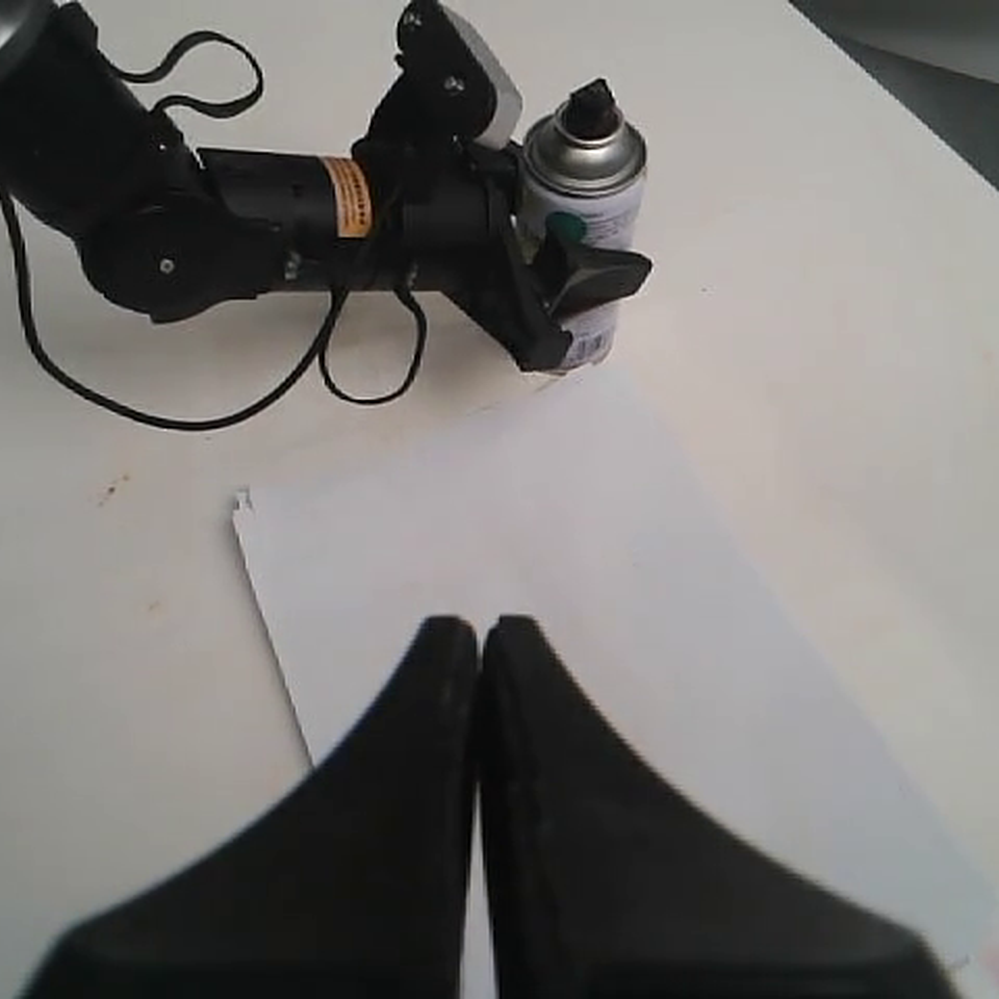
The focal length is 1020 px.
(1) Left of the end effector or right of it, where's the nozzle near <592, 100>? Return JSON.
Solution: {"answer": "right"}
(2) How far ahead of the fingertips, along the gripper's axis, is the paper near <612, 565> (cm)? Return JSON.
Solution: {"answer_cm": 34.4}
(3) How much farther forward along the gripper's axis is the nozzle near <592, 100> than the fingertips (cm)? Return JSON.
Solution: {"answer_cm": 38.8}
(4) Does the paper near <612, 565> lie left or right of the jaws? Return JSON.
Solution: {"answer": "right"}
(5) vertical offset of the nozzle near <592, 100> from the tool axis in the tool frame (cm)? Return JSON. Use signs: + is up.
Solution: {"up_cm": 6.3}
